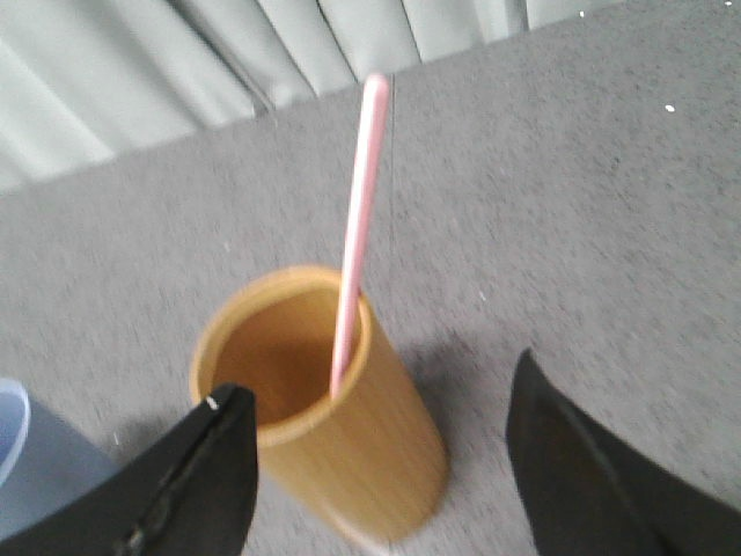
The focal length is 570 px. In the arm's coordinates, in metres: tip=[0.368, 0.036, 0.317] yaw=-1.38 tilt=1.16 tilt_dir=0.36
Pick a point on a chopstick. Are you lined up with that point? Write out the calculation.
Chopstick: pixel (354, 231)
Going straight down, the gripper lands: below the picture
Gap right in the picture ≈ -0.021 m
Gap up in the picture ≈ 0.100 m
Picture right, in the arm's axes = (cos(yaw), sin(yaw)) = (cos(-1.38), sin(-1.38)) = (0.190, -0.982)
Picture up, in the arm's axes = (-sin(yaw), cos(yaw)) = (0.982, 0.190)
Move = gap right × picture right + gap up × picture up = -0.021 × (0.190, -0.982) + 0.100 × (0.982, 0.190) = (0.094, 0.040) m
New position = tip + move = (0.368, 0.036) + (0.094, 0.040) = (0.462, 0.076) m
Length of the move = √(0.094² + 0.040²) = 0.102 m
Lined up (within 0.02 m)? 0.102 ≥ 0.02, so no
